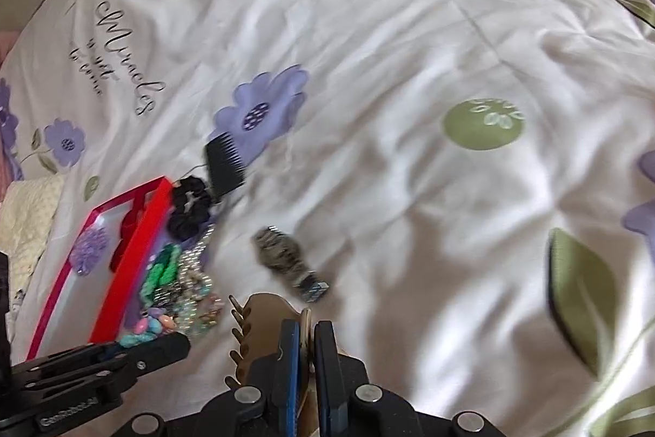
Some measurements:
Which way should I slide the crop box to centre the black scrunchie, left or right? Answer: left
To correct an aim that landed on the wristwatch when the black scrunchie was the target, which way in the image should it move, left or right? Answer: left
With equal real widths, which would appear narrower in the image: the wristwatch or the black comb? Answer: the black comb
